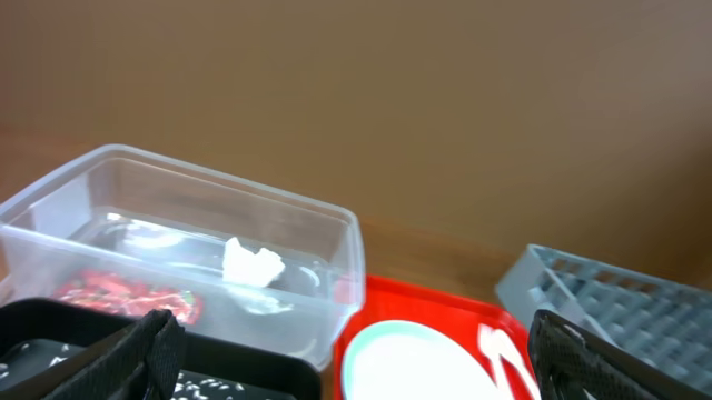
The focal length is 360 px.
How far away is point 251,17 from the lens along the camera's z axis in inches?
20.69

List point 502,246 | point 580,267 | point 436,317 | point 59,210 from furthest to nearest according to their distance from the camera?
point 502,246
point 580,267
point 436,317
point 59,210

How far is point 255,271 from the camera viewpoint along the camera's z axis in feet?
1.345

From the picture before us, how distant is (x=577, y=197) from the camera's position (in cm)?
70.8

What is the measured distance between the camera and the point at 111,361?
2.73 inches

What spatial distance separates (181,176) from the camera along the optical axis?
17.56 inches

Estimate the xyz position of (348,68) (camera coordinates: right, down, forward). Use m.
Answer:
(-0.014, -0.209, 0.568)

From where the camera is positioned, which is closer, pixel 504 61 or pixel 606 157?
pixel 504 61

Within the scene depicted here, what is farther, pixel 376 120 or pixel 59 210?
pixel 376 120

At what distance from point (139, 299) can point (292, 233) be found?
19.2cm

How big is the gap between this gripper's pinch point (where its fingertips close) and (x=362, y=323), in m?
0.382

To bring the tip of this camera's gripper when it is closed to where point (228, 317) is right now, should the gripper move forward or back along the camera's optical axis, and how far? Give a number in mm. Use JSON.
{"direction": "forward", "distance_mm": 233}

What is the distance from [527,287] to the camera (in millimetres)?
576

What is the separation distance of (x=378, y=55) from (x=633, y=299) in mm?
620

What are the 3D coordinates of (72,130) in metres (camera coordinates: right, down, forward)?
(-0.468, -0.116, 0.587)

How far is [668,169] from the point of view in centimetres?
69.1

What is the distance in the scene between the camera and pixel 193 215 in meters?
0.470

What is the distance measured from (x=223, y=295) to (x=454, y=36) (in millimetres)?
495

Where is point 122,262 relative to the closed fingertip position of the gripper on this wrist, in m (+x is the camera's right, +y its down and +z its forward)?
(-0.187, 0.016, 0.192)

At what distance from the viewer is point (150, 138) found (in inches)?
23.70

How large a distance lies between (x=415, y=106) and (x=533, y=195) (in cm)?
30.2

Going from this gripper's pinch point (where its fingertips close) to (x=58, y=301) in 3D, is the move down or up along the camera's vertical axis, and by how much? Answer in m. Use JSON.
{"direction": "down", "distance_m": 0.052}

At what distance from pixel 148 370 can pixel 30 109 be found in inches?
27.67

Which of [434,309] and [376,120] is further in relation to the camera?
[376,120]

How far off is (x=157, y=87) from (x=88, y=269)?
0.360m

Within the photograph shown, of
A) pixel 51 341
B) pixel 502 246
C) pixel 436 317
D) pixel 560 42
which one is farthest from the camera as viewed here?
pixel 502 246

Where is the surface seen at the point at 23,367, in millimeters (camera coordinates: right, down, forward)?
(-269, 134, 289)
